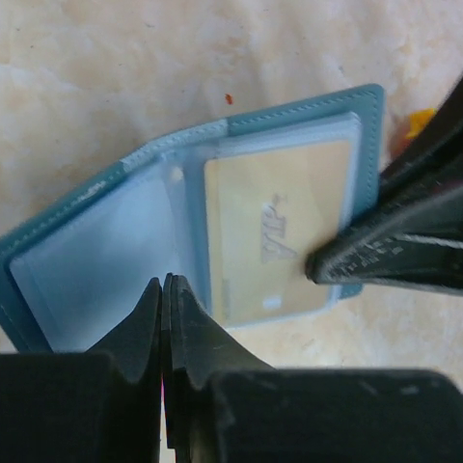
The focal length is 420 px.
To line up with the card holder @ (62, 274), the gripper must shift left.
